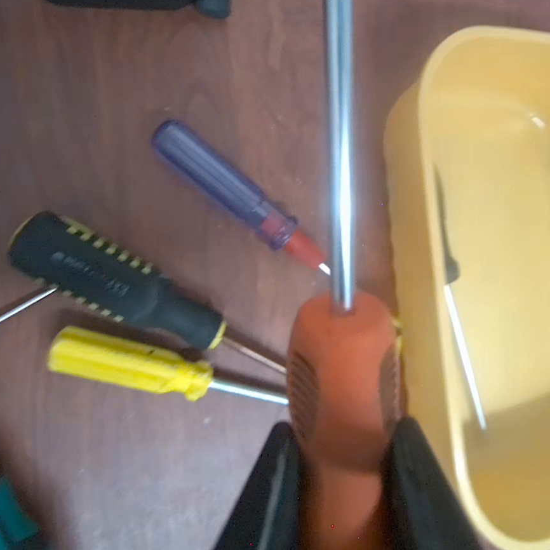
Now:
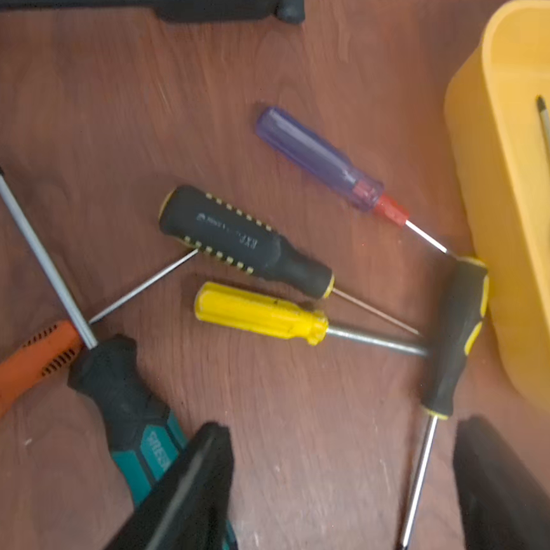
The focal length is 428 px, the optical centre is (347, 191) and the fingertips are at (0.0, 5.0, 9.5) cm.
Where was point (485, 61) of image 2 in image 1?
[422, 98]
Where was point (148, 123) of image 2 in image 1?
[16, 125]
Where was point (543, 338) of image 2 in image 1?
[442, 411]
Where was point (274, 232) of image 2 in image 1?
[153, 274]
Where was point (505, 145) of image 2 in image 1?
[430, 196]
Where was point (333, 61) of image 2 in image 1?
[260, 68]
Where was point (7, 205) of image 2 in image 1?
out of view
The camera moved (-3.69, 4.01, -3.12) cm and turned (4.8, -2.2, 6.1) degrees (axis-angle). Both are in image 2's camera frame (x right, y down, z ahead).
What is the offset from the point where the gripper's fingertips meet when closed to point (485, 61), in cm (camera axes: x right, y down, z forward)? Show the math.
Same point in image 1: (422, 98)
Lens distortion: small
With the camera's turn undone = (422, 98) rotated by (-4.8, 2.2, -6.1) degrees = (429, 126)
Shift in y = 126 − 61 = 65 px
Pixels from centre = 126 − 191 = -65 px
Depth = (focal length × move down − pixels from centre × move ahead) ÷ shift = (428 × 4.01 − (-65) × (-3.12)) ÷ 65 = (1716.28 − 202.8) ÷ 65 = 1513.48 ÷ 65 = 23.3 cm
Right of the camera ≈ 7.6 cm
Down from the camera ≈ -6.7 cm
Offset = (right, down, depth) − fingertips = (7.6, -6.7, 23.3) − (0.0, 5.0, 9.5) = (7.6, -11.7, 13.8) cm
Would closing now pinch that exact spot? no
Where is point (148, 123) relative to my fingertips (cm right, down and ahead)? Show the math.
Same point in image 1: (16, 125)
Lens distortion: small
With the camera's turn undone = (16, 125) rotated by (-4.8, 2.2, -6.1) degrees = (40, 196)
Shift in x = 40 − 148 = -108 px
Pixels from centre = 40 − 347 = -307 px
Depth = (focal length × move right − pixels from centre × move ahead) ÷ shift = (428 × (-3.69) − (-307) × (-3.12)) ÷ (-108) = (-1579.32 − 957.84) ÷ (-108) = -2537.16 ÷ (-108) = 23.5 cm
Right of the camera ≈ -10.9 cm
Down from the camera ≈ -3.5 cm
Offset = (right, down, depth) − fingertips = (-10.9, -3.5, 23.5) − (0.0, 5.0, 9.5) = (-10.9, -8.5, 14.0) cm
Would closing now pinch that exact spot? no
